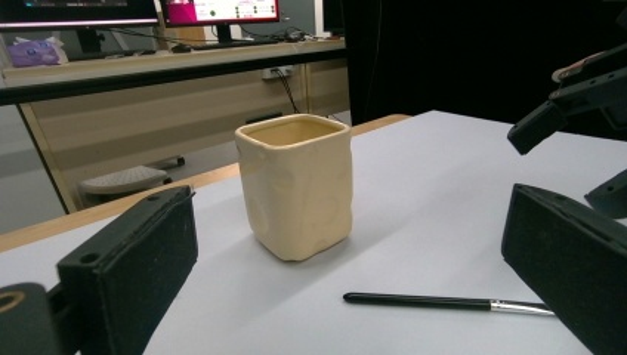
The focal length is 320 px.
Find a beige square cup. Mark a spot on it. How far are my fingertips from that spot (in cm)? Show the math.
Where the fingertips would meet: pixel (341, 198), depth ≈ 11.4 cm
Beige square cup: pixel (295, 145), depth ≈ 23.1 cm
Forward = object depth - fingertip depth = 23.1 - 11.4 = 11.7 cm
Right of the fingertips ≈ -2.3 cm
Down from the fingertips ≈ -3.0 cm
Distance = sqrt(forward^2 + right^2 + down^2) = sqrt(11.7^2 + (-2.3)^2 + (-3.0)^2) = 12.3 cm
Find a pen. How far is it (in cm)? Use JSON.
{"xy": [354, 298], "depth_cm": 23.7}
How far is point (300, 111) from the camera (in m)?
1.77
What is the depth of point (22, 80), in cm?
102.1
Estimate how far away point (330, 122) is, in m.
0.29
